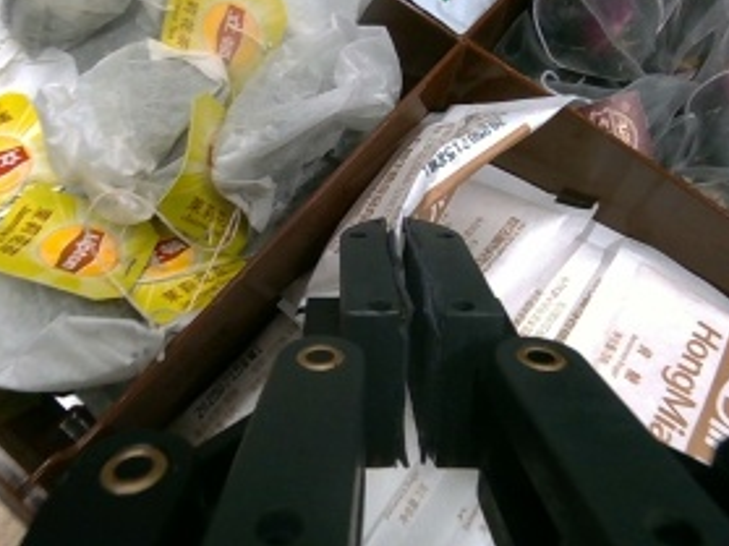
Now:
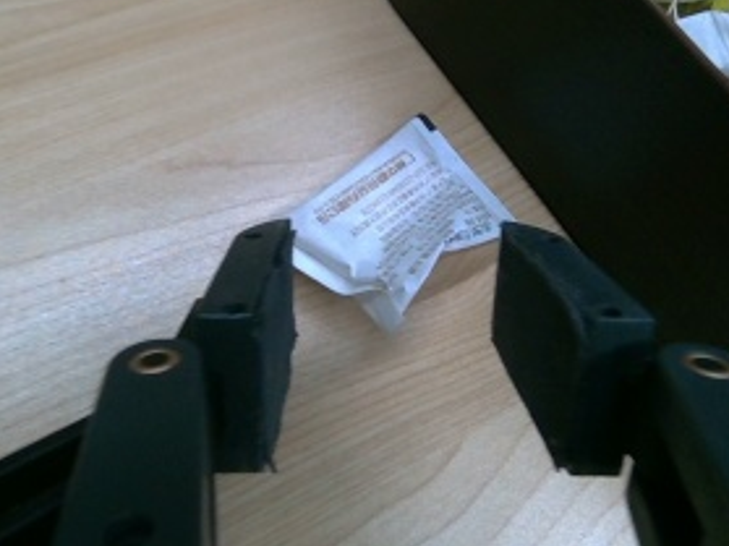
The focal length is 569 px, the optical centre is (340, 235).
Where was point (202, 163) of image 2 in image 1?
out of view
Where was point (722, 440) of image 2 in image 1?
on the gripper
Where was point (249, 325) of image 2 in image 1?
on the gripper
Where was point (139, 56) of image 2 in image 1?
out of view
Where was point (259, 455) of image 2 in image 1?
on the gripper
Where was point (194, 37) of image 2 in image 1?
out of view
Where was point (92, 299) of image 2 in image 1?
out of view
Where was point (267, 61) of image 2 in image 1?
out of view
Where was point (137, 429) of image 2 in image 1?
on the gripper
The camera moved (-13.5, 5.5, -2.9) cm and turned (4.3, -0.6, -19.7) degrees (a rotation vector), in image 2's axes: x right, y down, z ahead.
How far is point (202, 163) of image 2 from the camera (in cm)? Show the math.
In image 1: out of view, so can't triangulate
Depth by eye ≈ 14.8 cm
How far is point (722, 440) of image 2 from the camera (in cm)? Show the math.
In image 1: it moves with the camera, so can't triangulate
Depth by eye ≈ 5.5 cm
